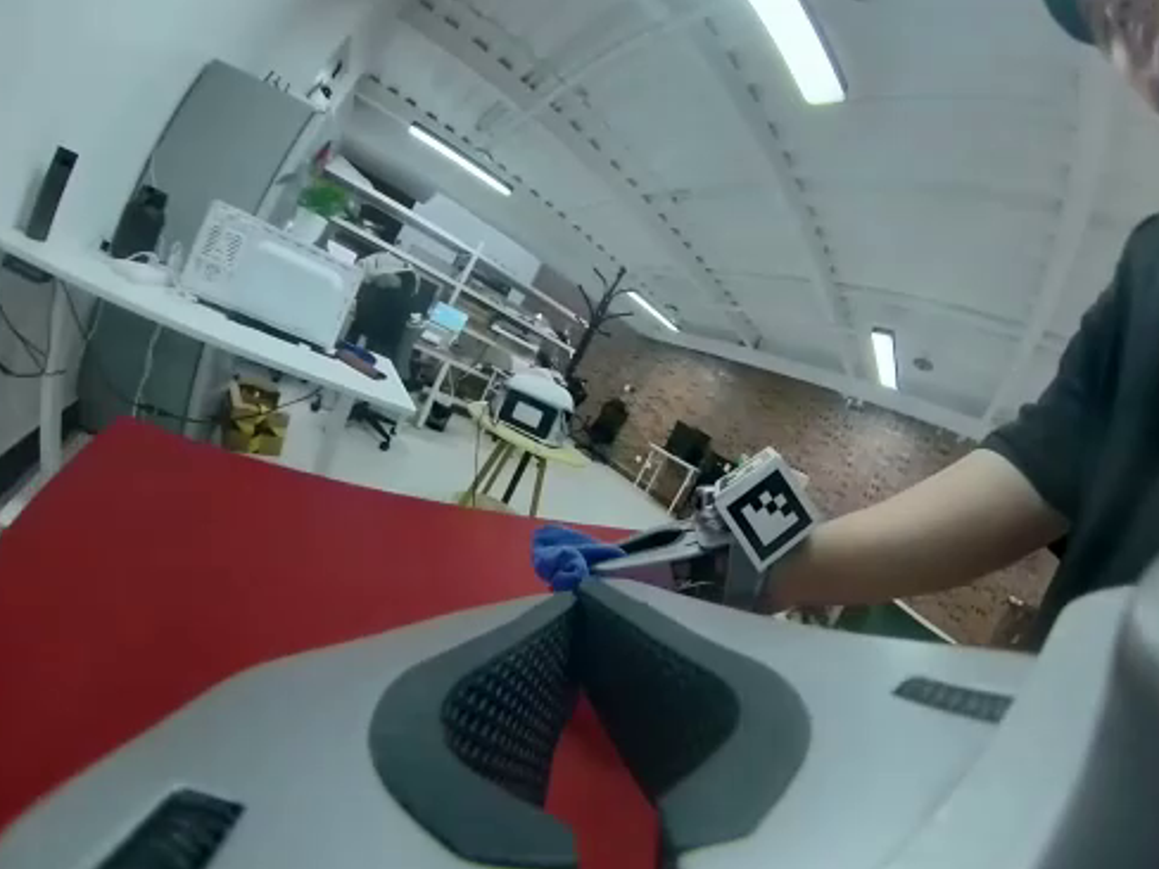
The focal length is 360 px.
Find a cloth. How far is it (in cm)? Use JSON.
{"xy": [564, 556], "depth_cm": 29.0}
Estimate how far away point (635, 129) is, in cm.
230.5
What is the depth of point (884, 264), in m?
2.215
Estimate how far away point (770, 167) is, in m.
1.864
